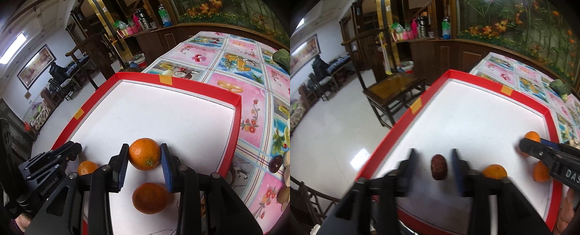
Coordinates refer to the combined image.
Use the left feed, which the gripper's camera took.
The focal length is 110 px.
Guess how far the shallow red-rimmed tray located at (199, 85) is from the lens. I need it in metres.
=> Roughly 0.141 m.
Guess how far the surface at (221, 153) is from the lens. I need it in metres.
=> Roughly 0.101 m.
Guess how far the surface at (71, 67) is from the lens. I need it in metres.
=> Roughly 2.619 m.
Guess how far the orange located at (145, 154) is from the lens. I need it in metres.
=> Roughly 0.103 m.
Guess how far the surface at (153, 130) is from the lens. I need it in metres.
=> Roughly 0.151 m.
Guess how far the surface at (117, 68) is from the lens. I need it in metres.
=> Roughly 2.531 m.
